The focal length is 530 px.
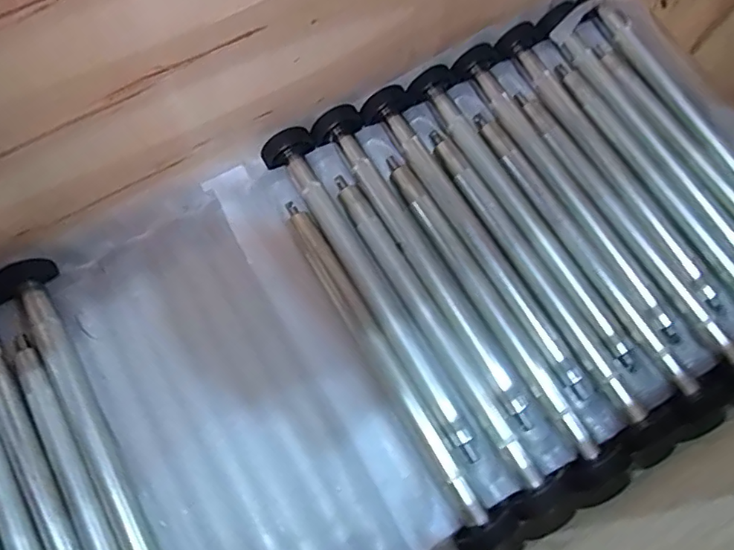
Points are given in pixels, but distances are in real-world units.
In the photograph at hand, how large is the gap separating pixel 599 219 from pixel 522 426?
27.7 cm

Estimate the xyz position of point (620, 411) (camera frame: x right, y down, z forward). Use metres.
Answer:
(0.286, 0.154, 0.601)

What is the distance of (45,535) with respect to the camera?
0.55 metres

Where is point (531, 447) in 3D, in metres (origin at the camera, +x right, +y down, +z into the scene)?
(0.185, 0.195, 0.601)

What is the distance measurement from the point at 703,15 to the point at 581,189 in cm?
26.8

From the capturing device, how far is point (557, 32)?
0.74 meters

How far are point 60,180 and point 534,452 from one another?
0.59 meters

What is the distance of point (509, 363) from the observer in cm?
61.4

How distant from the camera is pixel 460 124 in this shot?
0.70 meters

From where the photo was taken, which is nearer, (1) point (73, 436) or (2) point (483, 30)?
(1) point (73, 436)

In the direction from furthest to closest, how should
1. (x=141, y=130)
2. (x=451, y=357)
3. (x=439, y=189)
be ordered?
(x=439, y=189) → (x=451, y=357) → (x=141, y=130)

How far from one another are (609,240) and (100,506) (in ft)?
2.15

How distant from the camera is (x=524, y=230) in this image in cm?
66.2

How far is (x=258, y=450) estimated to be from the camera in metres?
0.60

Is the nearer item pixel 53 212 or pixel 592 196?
pixel 53 212

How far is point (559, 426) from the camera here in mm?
595

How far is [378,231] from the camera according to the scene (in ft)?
2.16

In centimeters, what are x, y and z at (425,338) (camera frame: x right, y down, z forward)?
(6.8, 7.4, 62.0)

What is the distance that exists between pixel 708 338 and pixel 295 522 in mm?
522

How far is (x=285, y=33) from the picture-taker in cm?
54.7

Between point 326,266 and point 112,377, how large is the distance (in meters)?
0.28

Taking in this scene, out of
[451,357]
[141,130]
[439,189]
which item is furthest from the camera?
[439,189]

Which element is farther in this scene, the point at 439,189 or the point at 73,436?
the point at 439,189
